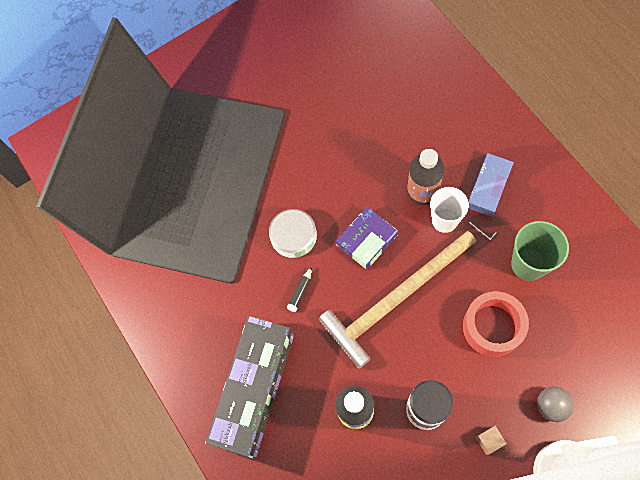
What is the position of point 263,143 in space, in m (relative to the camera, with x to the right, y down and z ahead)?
(-0.108, -0.185, 1.371)

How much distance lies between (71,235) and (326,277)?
0.49 meters

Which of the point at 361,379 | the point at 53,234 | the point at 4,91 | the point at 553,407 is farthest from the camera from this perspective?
the point at 53,234

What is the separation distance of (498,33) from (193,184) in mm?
1577

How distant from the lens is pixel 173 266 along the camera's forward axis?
130.2 centimetres

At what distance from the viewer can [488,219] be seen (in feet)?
4.28

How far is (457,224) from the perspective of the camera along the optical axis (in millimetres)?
1266

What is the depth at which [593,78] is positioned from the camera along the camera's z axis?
243.1 cm

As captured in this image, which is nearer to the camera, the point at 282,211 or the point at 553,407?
the point at 553,407

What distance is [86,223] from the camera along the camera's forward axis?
4.051 feet

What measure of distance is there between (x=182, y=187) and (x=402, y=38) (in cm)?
53.3

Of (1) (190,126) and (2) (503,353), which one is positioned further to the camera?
(1) (190,126)

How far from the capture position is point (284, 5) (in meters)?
1.49

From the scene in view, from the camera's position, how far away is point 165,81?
4.604ft

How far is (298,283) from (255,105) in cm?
37.4

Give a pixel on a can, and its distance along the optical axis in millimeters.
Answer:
(292, 233), 1283 millimeters

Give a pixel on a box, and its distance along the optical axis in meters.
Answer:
(250,387), 1.163 meters

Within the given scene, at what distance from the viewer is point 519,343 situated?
1.18 m

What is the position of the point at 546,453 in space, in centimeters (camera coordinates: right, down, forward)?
(35.9, 33.8, 113.2)
